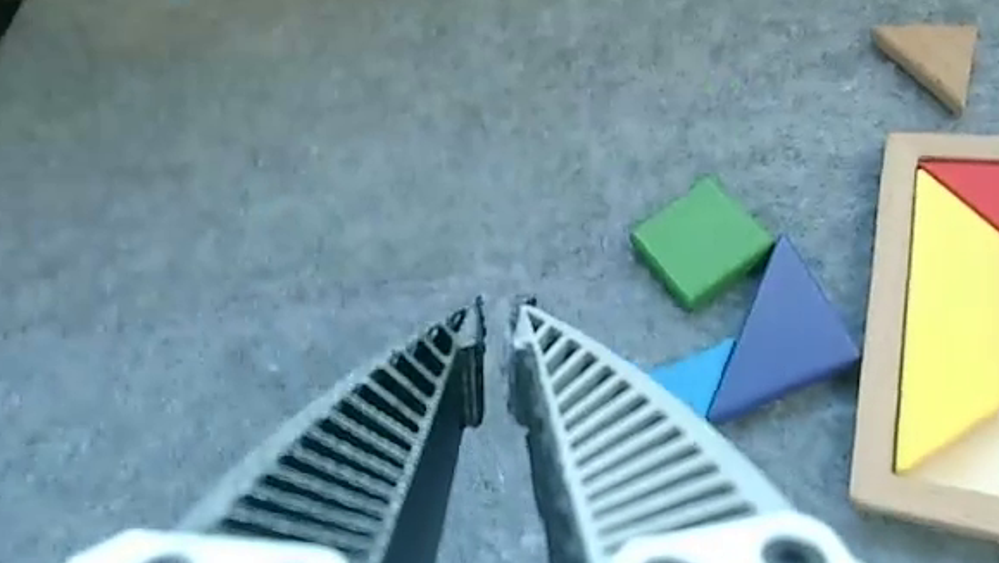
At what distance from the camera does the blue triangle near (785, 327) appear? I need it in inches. Approximately 9.1 in.
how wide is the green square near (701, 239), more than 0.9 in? Yes.
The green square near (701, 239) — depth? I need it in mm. Maybe 253 mm.
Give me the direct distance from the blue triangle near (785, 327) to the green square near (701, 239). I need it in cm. My estimate is 3.8 cm.
